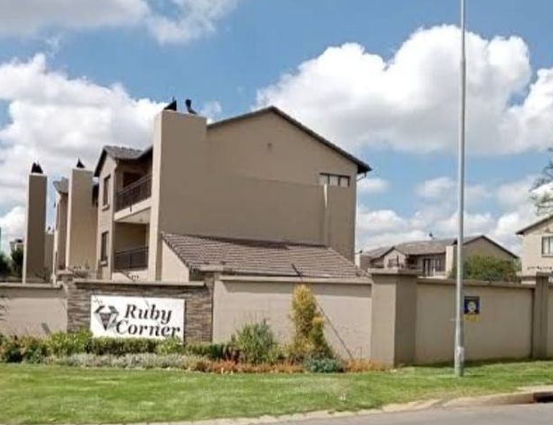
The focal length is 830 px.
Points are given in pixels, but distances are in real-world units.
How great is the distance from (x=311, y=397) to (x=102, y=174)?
96.4ft

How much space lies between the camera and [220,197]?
31.4 metres

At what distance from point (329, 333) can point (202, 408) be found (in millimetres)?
8091

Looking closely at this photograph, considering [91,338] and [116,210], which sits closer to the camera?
[91,338]

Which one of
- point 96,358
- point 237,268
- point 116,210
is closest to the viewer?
point 96,358

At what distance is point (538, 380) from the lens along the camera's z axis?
1630 centimetres

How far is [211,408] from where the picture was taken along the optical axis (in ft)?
40.2

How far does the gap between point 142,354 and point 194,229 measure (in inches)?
434

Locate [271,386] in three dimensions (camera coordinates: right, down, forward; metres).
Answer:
(-0.09, 3.02, 14.42)

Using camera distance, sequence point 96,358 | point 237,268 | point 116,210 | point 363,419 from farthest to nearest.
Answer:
point 116,210, point 237,268, point 96,358, point 363,419

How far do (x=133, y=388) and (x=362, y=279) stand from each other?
813 centimetres

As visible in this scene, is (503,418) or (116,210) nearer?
(503,418)

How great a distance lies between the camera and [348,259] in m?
32.7

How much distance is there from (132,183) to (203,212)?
794 centimetres

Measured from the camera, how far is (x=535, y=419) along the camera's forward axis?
40.3 feet

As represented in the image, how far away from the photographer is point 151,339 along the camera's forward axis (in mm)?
21243

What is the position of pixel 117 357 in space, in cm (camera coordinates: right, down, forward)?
(-385, 351, 1992)

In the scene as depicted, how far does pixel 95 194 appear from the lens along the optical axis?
4557cm

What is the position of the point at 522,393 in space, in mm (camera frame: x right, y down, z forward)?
(4261, 3137, 14555)

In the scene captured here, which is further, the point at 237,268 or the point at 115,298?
the point at 237,268

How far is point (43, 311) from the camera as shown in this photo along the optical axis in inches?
935

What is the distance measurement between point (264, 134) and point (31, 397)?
22.6 meters

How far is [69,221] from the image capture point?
44705 mm
